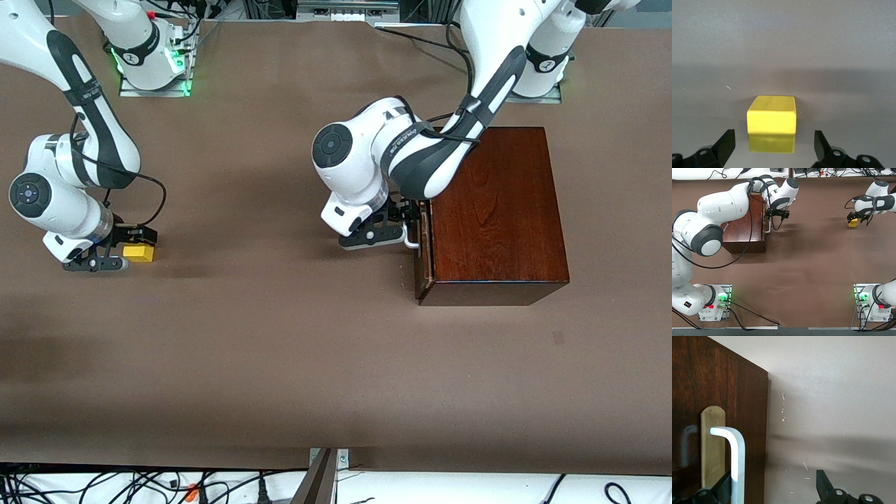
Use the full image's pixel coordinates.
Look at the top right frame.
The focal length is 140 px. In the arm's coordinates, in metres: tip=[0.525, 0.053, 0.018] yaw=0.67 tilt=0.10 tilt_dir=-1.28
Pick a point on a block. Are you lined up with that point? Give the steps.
Block: at (771, 119)
Where the gripper would land: (776, 133)
Error right in the image ≈ 0.000 m
Error up in the image ≈ 0.033 m
Image right, in the arm's axes = (cos(yaw), sin(yaw)) = (cos(0.67), sin(0.67)) = (0.784, 0.621)
Image up, in the arm's axes = (-sin(yaw), cos(yaw)) = (-0.621, 0.784)
Move = error right × image right + error up × image up = 0.000 × (0.784, 0.621) + 0.033 × (-0.621, 0.784) = (-0.020, 0.026) m
Goal = tip + move = (0.525, 0.053) + (-0.020, 0.026) = (0.505, 0.079) m
Length of the move = √((-0.020)² + 0.026²) = 0.033 m
Lined up (within 0.02 m)? 0.033 ≥ 0.02, so no
